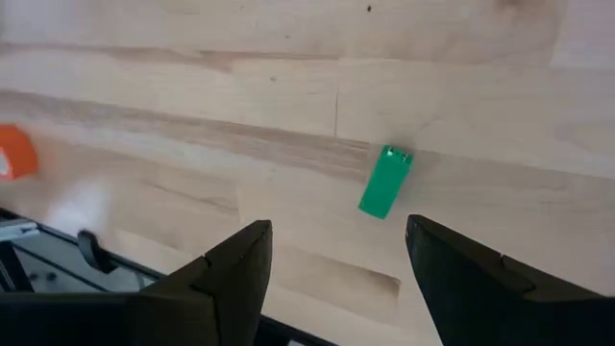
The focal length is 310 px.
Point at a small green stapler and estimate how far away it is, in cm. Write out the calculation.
Position in the image: (385, 181)
Opposite edges: (372, 214), (400, 149)
Apparent size = sqrt((400 - 372)^2 + (214 - 149)^2) = 71 px
Actual size: about 3.8 cm
Depth = focal length * actual size / apparent size = 310 * 3.8 / 71 = 16.6 cm
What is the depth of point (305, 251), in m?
0.239
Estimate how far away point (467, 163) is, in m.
0.164
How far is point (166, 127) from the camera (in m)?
0.252
